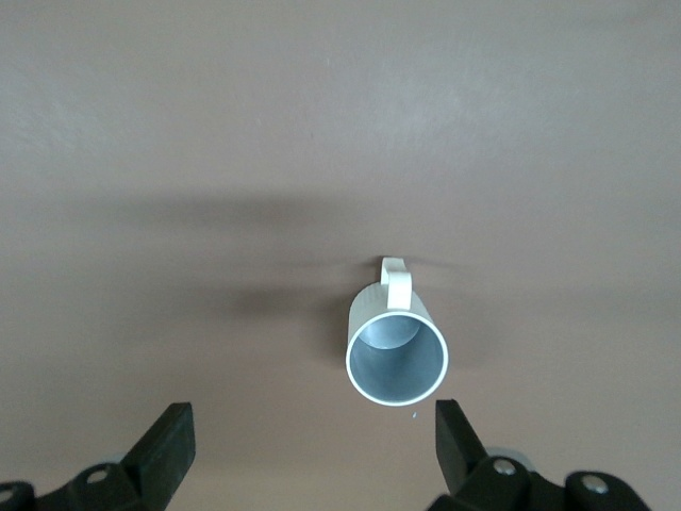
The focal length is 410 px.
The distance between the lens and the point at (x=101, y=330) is 42.2 cm.
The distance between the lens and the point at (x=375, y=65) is 35.7 cm.
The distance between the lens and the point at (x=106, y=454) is 45.9 cm.
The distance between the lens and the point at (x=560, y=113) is 36.3 cm.
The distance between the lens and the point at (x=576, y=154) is 37.1 cm.
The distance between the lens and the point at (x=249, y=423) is 44.5 cm.
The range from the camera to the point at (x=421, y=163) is 37.6 cm.
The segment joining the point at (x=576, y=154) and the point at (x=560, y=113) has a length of 4.0 cm.
